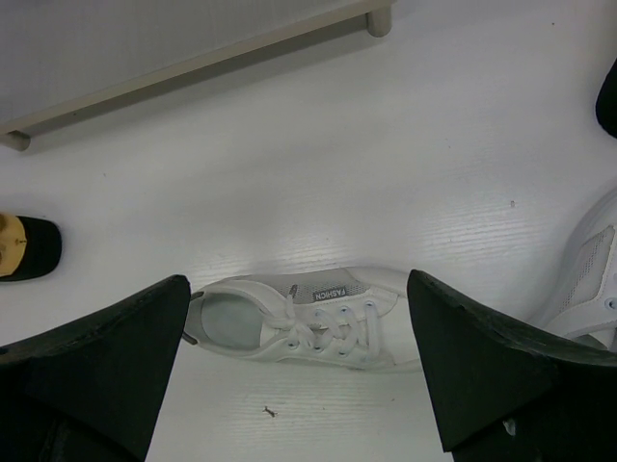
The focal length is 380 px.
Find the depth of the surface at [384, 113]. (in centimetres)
Close to 37.2 cm.
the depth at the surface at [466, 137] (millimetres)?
Estimated at 350 mm.
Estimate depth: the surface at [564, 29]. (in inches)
13.5 in, roughly.
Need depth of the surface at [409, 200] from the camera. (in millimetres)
Around 353 mm.
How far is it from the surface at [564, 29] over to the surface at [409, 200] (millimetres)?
It's about 210 mm.
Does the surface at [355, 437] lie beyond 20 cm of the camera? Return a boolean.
True
